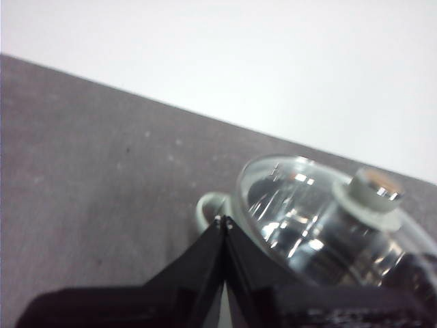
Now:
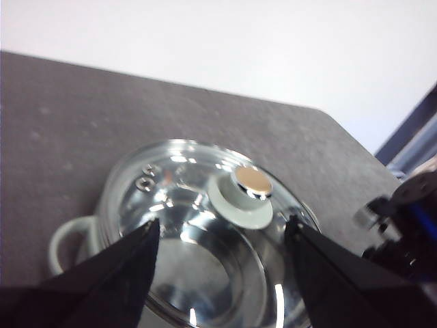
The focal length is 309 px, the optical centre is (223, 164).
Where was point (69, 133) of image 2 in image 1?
[195, 161]
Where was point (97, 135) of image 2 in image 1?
[217, 166]
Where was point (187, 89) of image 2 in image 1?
[293, 145]
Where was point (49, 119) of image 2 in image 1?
[181, 149]
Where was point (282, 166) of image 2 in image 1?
hidden
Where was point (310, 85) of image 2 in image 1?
[423, 154]
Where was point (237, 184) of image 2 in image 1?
[367, 183]
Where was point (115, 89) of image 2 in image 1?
[232, 136]
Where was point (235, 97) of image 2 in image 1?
[339, 157]
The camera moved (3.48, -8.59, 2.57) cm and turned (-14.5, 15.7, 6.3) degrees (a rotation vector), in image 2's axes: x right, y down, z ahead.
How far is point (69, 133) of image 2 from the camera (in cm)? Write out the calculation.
Match in image 1: (195, 161)
Lens distortion: small
Corrected for the turn = (195, 161) rotated by (14.5, -15.7, -6.3) degrees = (97, 86)
Disparity in y = 86 - 133 = -47 px
Pixels from centre = 86 - 164 = -78 px
Depth = (focal length * move down - pixels from centre * move ahead) / disparity = (309 * (-8.59) - (-78) * 2.57) / (-47) = (-2654.31 - (-200.46)) / (-47) = -2453.85 / (-47) = 52.2 cm
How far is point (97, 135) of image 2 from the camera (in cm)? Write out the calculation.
Match in image 1: (217, 166)
Lens distortion: small
Corrected for the turn = (217, 166) rotated by (14.5, -15.7, -6.3) degrees = (123, 90)
Disparity in y = 90 - 135 = -45 px
Pixels from centre = 90 - 164 = -74 px
Depth = (focal length * move down - pixels from centre * move ahead) / disparity = (309 * (-8.59) - (-74) * 2.57) / (-45) = (-2654.31 - (-190.18)) / (-45) = -2464.13 / (-45) = 54.8 cm
